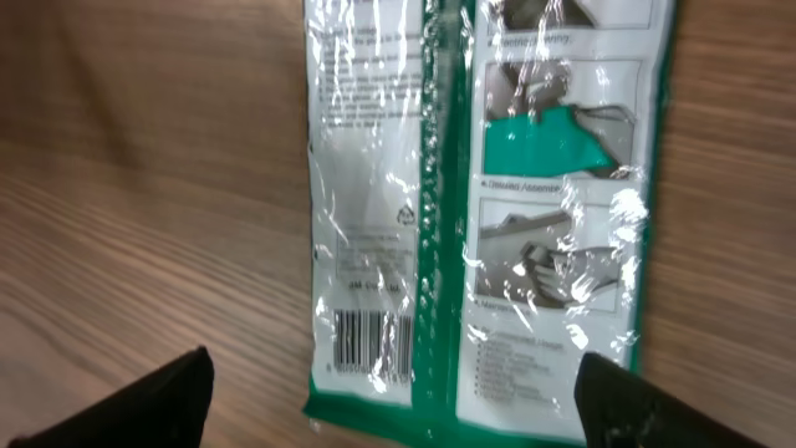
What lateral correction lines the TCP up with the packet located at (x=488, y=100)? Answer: right 1.4 in
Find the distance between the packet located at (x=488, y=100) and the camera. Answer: 6.1 in
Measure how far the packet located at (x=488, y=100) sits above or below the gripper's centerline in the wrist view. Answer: up 2.0 in
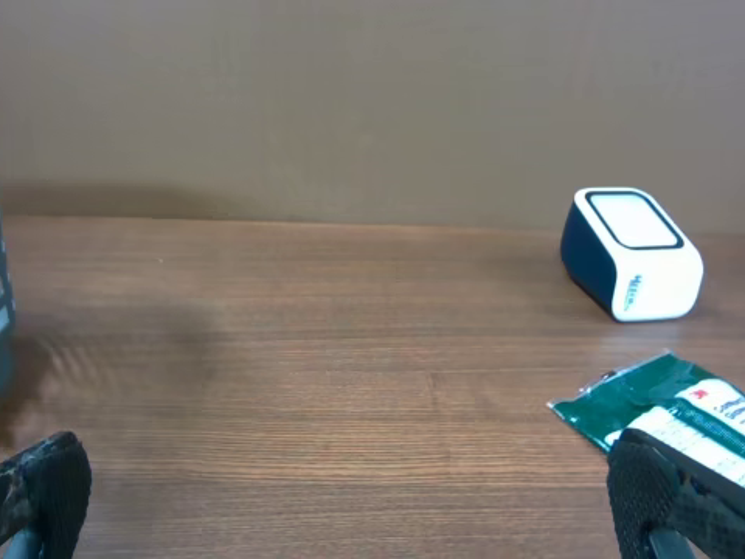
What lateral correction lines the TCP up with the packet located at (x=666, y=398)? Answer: right 8.7 in
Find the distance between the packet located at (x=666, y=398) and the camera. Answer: 13.9 in
